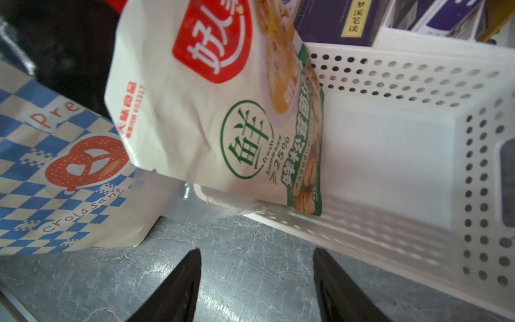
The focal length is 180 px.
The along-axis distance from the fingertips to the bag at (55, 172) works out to 36 mm.
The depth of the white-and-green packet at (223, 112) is 97 mm.
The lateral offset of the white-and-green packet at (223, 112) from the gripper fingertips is 17 mm to the left.
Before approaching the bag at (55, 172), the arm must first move 129 mm to the left and 28 mm up.
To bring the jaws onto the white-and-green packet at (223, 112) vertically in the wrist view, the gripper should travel 65 mm up.
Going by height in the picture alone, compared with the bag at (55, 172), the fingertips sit lower.
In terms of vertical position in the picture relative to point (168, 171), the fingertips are further down.
